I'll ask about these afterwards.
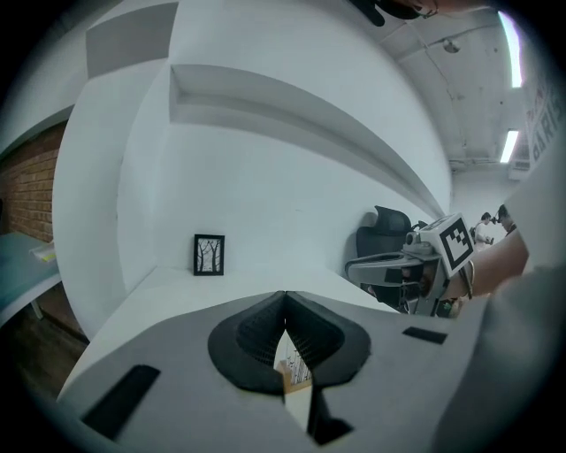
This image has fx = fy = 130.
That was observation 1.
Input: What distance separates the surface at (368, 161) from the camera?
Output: 73.3 centimeters.
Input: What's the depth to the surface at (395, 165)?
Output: 76.4 centimeters.
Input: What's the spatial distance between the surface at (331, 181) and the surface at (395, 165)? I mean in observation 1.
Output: 63.6 centimeters.
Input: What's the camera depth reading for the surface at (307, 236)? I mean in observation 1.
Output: 62.9 centimeters.
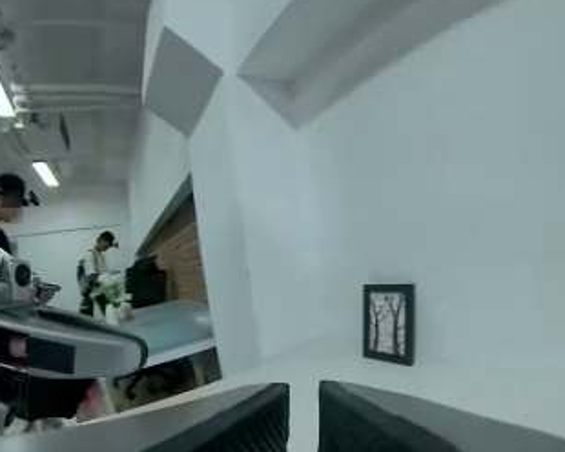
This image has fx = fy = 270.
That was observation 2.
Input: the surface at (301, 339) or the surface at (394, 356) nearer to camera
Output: The surface at (394, 356).
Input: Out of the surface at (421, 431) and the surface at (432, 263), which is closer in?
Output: The surface at (421, 431).
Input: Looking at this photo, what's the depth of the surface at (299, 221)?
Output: 69.3 centimeters.
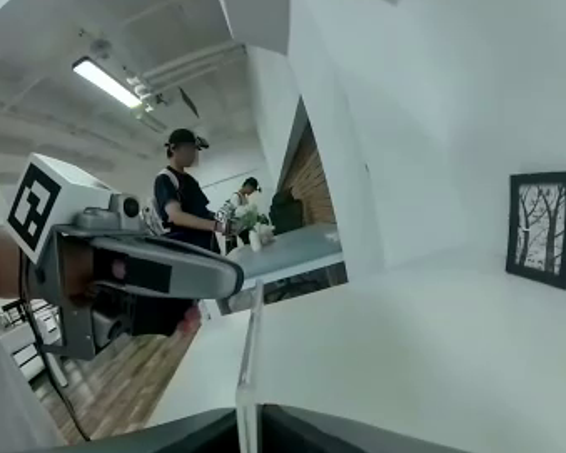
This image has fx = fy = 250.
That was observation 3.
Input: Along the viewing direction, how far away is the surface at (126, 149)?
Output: 391.3 centimeters.
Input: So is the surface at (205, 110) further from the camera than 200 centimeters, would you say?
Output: Yes.
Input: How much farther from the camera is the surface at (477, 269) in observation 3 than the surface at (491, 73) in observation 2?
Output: 6.1 centimeters.
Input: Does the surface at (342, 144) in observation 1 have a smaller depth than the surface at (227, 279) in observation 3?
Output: No.
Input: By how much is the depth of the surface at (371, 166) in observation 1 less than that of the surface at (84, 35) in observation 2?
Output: 96.1 centimeters.
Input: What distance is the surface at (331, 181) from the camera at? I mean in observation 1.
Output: 63.8 centimeters.
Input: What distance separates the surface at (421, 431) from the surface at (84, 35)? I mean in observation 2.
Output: 277.5 centimeters.
